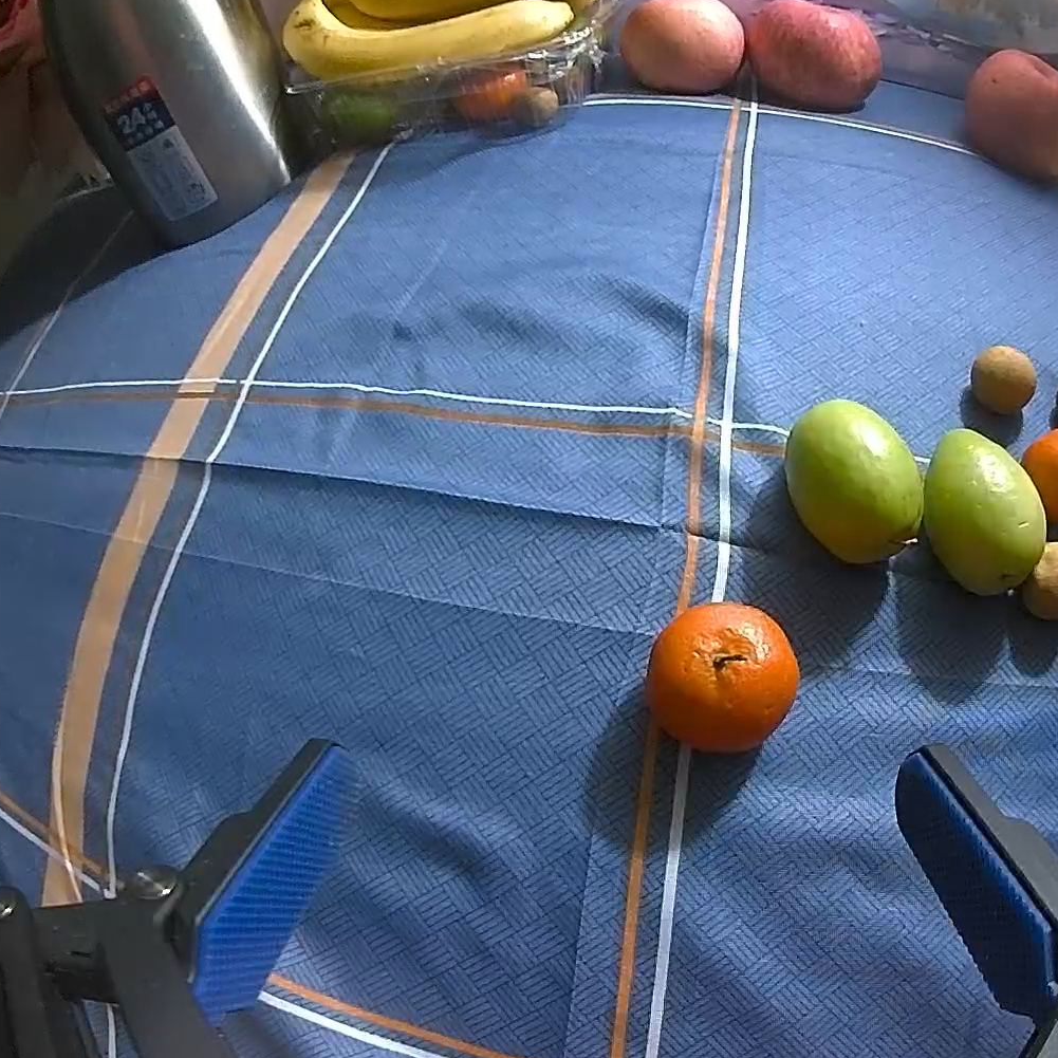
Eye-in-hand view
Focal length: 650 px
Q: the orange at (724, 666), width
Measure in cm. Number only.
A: 3.9
